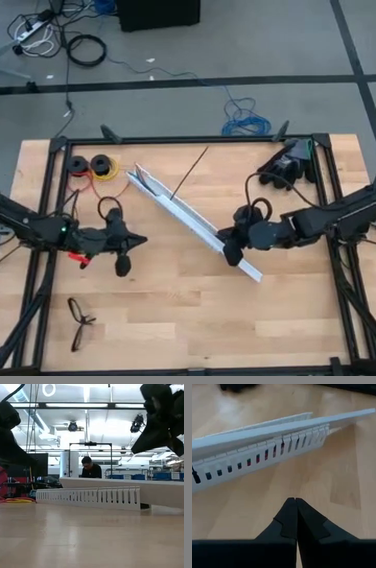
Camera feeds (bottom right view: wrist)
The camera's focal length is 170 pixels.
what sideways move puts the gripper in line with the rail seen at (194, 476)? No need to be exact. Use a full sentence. The TCP must translate sideways to align with the rail seen at (194, 476), by 5 in to the left.
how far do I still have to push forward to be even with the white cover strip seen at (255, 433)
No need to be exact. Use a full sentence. The gripper's remaining advance to be level with the white cover strip seen at (255, 433) is 4 in.
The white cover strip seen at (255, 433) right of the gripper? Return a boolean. false
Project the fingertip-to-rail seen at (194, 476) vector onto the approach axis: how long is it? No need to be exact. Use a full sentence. Along the gripper's pointing direction, the rail seen at (194, 476) lies ahead of the fingertips by 4 in.
